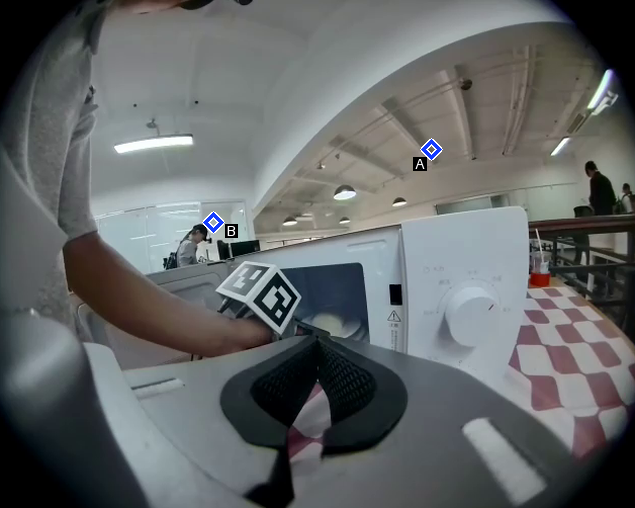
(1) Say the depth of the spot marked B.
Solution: Approximately 281 centimeters.
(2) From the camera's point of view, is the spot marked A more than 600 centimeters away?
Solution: No.
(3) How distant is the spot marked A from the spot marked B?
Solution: Approximately 617 centimeters.
